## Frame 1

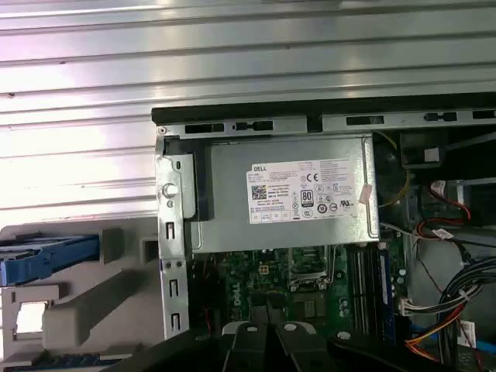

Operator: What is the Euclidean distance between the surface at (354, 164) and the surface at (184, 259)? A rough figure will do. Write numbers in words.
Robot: One hundred thirty-seven millimetres
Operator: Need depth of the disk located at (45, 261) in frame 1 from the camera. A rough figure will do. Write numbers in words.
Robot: Two hundred forty-one millimetres
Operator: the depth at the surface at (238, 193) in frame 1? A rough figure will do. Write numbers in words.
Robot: Two hundred nineteen millimetres
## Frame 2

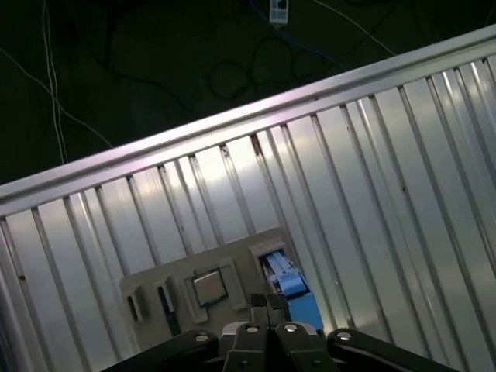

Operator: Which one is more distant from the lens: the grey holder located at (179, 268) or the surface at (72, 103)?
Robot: The surface at (72, 103)
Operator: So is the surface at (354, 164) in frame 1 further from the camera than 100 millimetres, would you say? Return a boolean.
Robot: True
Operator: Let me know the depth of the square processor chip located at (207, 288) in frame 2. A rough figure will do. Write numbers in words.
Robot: Three hundred fifty-five millimetres
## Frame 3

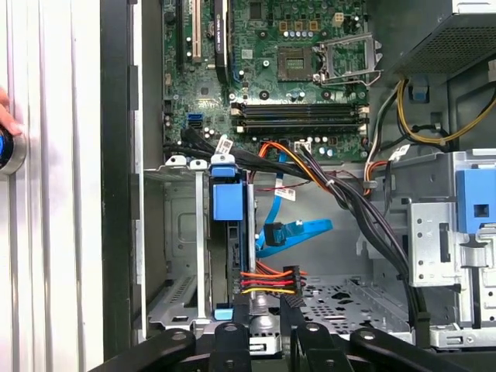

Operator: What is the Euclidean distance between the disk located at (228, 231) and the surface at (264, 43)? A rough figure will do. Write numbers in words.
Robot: Two hundred fifty-six millimetres
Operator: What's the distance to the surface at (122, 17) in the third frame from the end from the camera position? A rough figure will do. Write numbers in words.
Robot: Three hundred eighty-seven millimetres
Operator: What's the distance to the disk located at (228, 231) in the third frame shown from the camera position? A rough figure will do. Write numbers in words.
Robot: Two hundred twenty-seven millimetres
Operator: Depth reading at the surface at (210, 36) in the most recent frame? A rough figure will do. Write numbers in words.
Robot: Three hundred sixty-five millimetres
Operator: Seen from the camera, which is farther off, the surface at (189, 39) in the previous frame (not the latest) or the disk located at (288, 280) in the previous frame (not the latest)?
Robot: The surface at (189, 39) in the previous frame (not the latest)
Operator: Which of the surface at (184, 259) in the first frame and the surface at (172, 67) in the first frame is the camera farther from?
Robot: The surface at (172, 67) in the first frame
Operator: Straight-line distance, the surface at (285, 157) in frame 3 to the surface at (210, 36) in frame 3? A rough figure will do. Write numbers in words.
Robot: One hundred seventy-four millimetres
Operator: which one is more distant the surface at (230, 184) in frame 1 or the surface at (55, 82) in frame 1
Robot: The surface at (55, 82) in frame 1
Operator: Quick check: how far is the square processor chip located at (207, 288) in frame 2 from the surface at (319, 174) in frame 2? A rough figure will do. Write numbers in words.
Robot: One hundred ninety-three millimetres
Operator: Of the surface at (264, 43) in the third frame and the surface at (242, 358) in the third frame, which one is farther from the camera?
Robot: The surface at (264, 43) in the third frame
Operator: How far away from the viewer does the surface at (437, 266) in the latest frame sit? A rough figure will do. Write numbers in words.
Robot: Two hundred twenty-one millimetres
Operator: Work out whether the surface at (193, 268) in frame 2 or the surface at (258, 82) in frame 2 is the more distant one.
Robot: The surface at (258, 82) in frame 2
